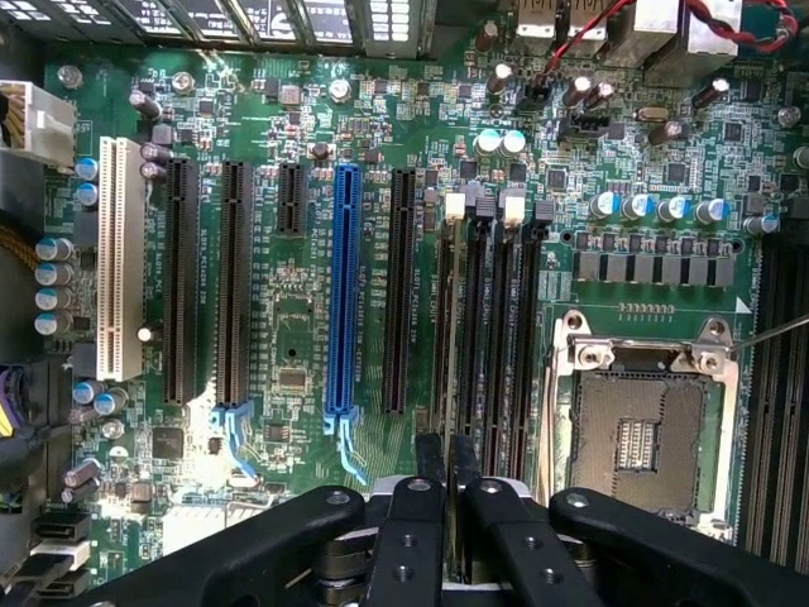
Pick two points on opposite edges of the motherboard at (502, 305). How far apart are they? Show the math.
True span ≈ 26.9 cm
Edges: (43, 315), (757, 300)
Span in the image = √((757 − 43)² + (315 − 300)²) = 714 px
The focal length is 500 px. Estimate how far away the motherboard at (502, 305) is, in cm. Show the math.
Depth = focal length × true span ÷ span in the image = 500 × 26.9 ÷ 714 = 18.8 cm
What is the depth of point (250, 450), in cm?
19.2
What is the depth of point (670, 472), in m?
0.193
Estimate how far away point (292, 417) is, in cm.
19.1
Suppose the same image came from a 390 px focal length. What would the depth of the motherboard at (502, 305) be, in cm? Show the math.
Depth = focal length × true span ÷ span in the image = 390 × 26.9 ÷ 714 = 14.7 cm
